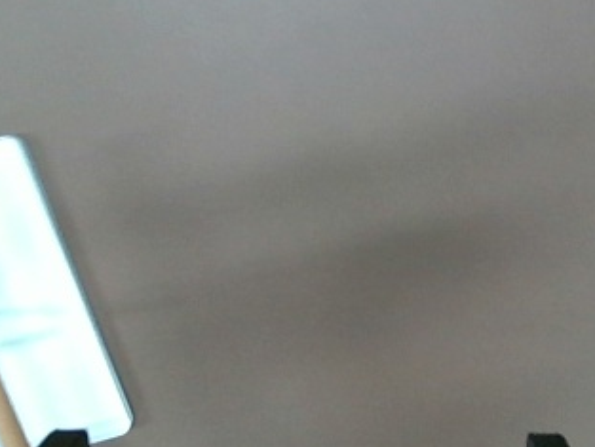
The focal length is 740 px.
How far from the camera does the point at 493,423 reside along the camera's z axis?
580mm

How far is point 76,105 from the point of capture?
1.719ft

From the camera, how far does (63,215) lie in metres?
0.55

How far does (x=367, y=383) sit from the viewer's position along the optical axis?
575 mm

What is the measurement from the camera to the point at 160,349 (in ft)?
1.89

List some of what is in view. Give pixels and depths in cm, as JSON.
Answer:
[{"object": "white tray", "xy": [6, 286], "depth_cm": 56.1}]

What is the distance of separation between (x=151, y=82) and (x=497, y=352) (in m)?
0.33

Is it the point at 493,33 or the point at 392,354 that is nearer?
the point at 493,33

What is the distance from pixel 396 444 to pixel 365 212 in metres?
0.19

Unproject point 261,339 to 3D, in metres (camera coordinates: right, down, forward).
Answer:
(-0.026, 0.087, 0.569)

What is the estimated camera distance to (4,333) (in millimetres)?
573

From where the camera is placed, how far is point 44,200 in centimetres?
54.3

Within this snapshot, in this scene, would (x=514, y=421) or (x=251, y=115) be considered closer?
(x=251, y=115)

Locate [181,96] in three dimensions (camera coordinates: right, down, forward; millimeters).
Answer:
(-80, -90, 518)

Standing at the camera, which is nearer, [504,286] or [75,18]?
[75,18]

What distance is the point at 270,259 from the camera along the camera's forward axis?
55.0 centimetres

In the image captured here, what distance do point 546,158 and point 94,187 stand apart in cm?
32.6

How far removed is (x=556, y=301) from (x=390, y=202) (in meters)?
0.15
